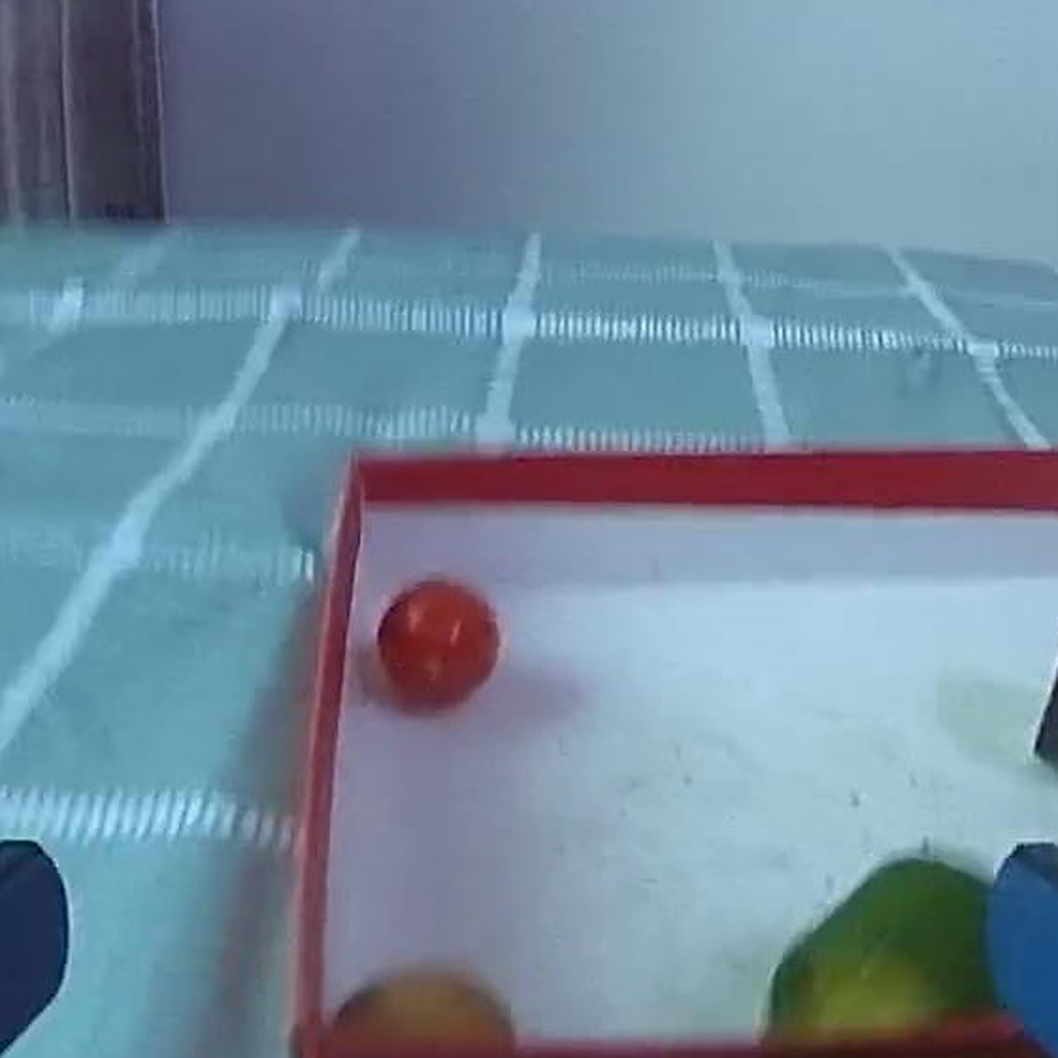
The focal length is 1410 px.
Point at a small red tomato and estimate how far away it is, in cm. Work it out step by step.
Pixel: (440, 634)
Edge pixels: (422, 579), (454, 705)
Apparent span = √((454 − 422)² + (705 − 579)²) = 130 px
Physical span ≈ 2.8 cm
Depth = focal length × physical span / apparent span = 1410 × 2.8 / 130 = 30.4 cm
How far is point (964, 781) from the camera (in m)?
0.277
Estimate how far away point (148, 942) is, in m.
0.228
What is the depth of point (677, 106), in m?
1.237
